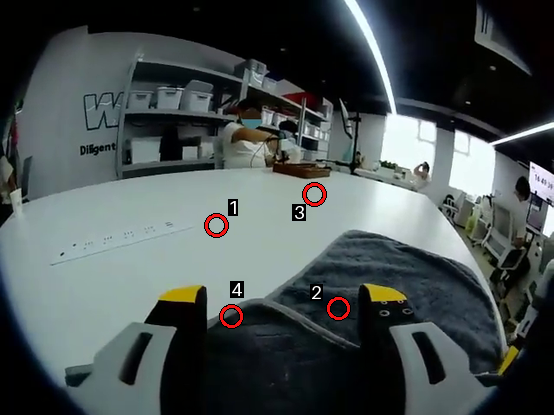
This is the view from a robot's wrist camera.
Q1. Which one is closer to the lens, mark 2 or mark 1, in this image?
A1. mark 2

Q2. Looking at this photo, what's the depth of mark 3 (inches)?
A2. 26.2

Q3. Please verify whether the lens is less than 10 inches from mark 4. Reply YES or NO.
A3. YES

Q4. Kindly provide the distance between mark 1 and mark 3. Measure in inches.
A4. 16.7

